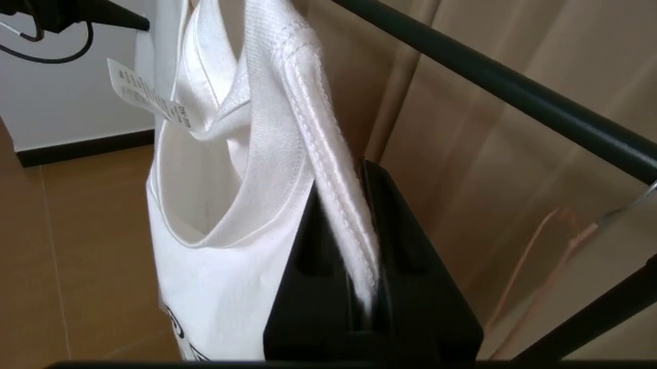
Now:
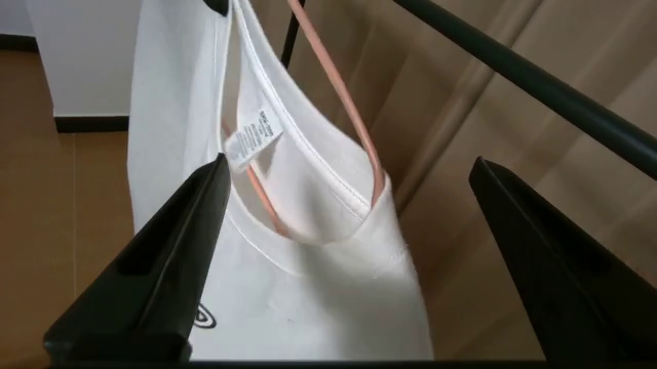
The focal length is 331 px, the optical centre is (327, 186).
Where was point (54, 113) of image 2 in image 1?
[16, 148]
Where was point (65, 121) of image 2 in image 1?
[28, 155]
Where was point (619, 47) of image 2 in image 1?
[531, 0]
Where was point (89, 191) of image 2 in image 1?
[65, 221]
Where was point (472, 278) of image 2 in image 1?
[442, 244]
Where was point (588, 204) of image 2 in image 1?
[530, 156]
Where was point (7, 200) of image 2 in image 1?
out of view
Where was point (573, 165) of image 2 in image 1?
[511, 120]
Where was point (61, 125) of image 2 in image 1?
[25, 160]
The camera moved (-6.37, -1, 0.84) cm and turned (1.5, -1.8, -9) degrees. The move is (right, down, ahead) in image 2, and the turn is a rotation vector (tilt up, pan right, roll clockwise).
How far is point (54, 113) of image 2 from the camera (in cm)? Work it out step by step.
Match in image 1: (16, 148)
Lens distortion: too large to triangulate
Depth ≈ 174.1 cm
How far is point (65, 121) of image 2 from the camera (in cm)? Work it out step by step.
Match in image 1: (28, 155)
Lens distortion: too large to triangulate
Depth ≈ 173.4 cm
